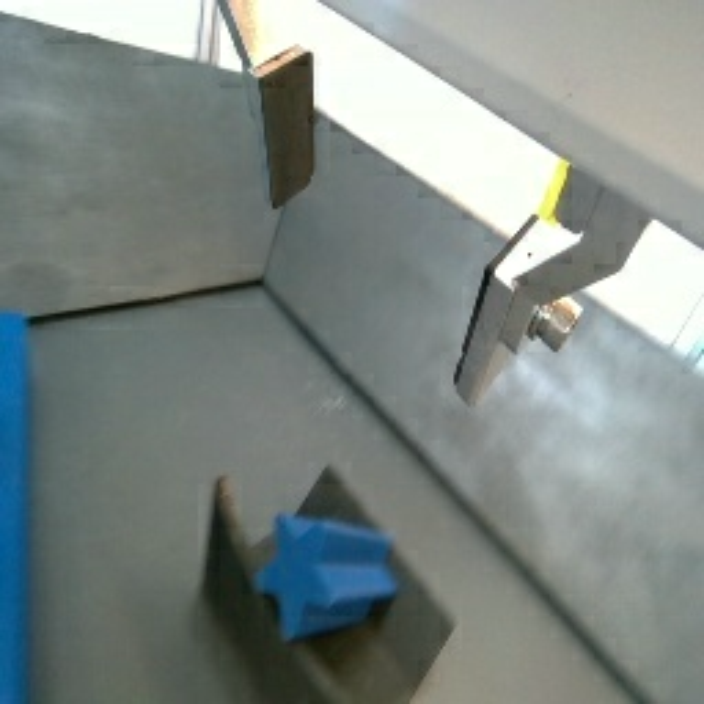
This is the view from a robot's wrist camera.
> Say the depth of the point at column 380, row 160. (in centimeters)
56
> Tell me the distance from the viewpoint to the point at column 160, row 375. (in centimeters)
39
> Estimate, in the real 3D scene, the distance from the point at column 119, row 647 to the point at column 39, row 295. (in centimeters)
26
> How far is the point at column 89, row 435 from me, looking through this camera? (in centimeters)
32
> What is the depth value of the point at column 119, row 647? (in centimeters)
24
